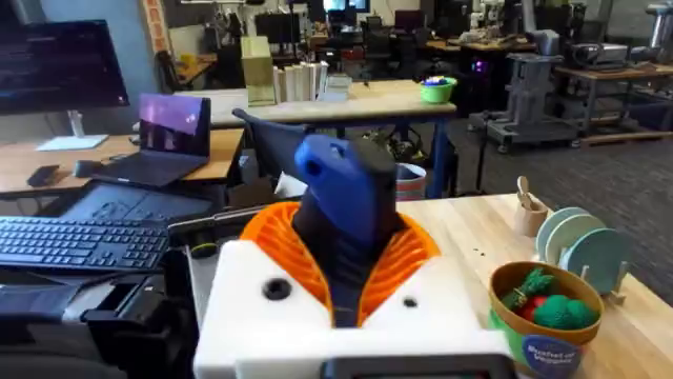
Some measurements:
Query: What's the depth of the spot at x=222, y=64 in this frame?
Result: 179.9 in
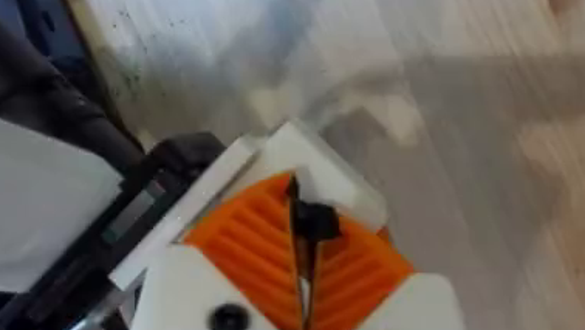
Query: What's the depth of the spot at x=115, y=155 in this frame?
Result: 8.6 in
